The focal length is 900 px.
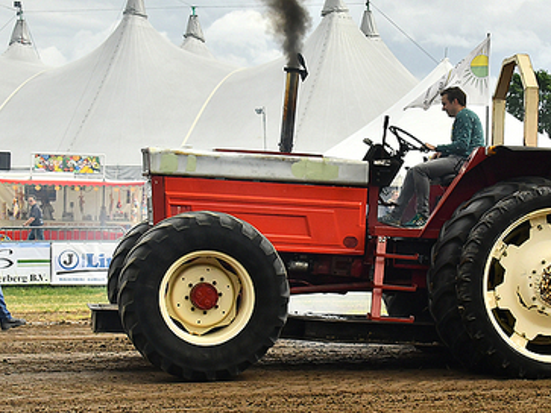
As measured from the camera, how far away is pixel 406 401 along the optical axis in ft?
15.5

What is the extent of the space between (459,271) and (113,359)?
2.89m

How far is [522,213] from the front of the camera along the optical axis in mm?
5334

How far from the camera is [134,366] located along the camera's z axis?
6355 mm

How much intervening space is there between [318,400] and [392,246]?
4.76ft

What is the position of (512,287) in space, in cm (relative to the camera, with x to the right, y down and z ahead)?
(144, 49, 537)

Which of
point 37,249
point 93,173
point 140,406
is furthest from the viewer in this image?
point 93,173

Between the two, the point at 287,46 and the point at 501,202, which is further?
the point at 287,46

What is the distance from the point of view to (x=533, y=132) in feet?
18.3

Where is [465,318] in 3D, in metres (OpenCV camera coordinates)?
(1.12, 0.66, 5.23)

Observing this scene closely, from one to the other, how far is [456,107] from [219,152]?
167 cm

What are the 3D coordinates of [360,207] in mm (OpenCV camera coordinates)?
(558, 5, 5880)

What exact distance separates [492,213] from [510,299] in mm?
547

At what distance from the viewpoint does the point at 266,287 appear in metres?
5.22

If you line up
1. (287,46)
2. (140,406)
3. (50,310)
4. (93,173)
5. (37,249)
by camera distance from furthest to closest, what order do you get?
(93,173) → (37,249) → (50,310) → (287,46) → (140,406)

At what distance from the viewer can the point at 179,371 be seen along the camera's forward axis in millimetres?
5236

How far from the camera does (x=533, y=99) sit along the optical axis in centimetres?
564

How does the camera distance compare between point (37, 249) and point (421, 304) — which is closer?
point (421, 304)

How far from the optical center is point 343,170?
5.86 m

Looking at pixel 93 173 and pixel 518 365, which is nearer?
pixel 518 365

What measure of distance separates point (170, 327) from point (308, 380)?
0.96m

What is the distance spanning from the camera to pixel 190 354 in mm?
5227

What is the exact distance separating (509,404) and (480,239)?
108cm
